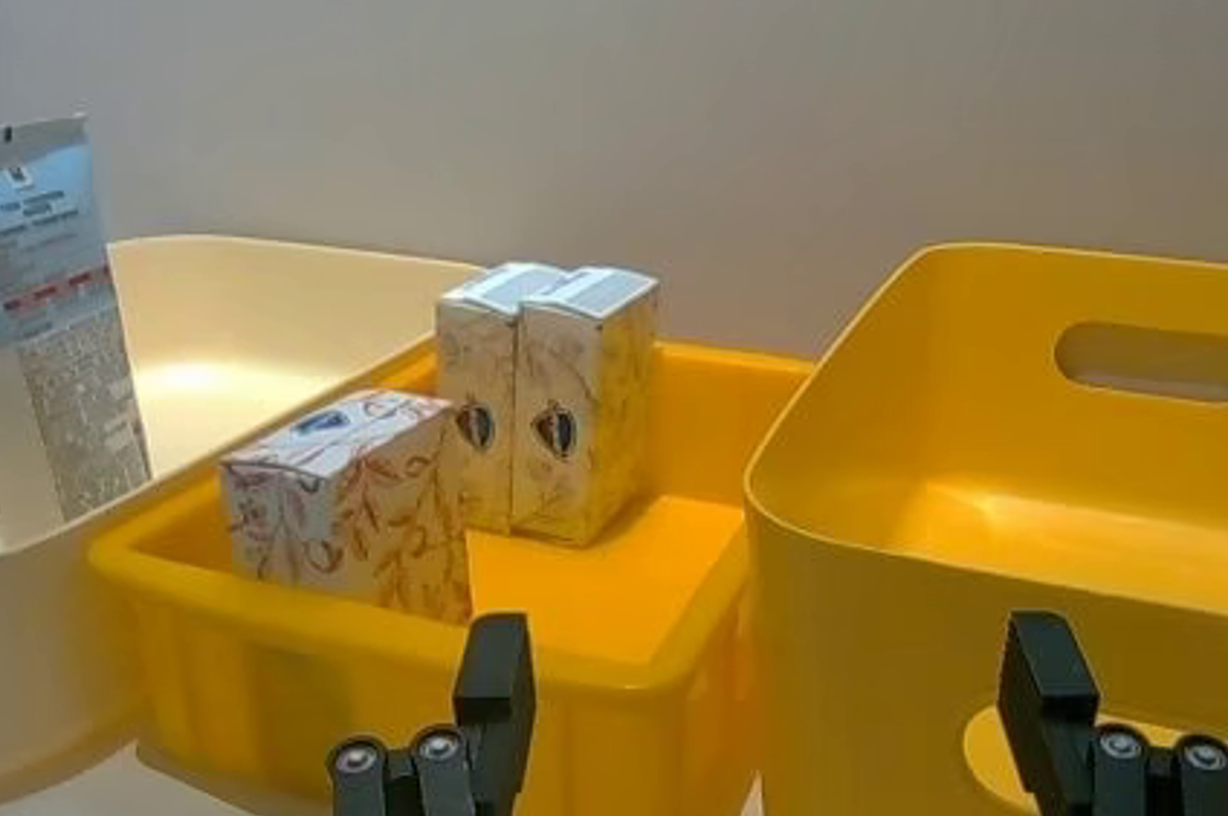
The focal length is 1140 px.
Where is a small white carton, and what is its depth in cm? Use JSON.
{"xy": [337, 502], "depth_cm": 29.3}
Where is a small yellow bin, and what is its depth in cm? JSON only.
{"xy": [262, 669], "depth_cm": 30.7}
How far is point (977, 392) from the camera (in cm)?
50.8
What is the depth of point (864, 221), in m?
0.512
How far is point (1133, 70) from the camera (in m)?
0.452
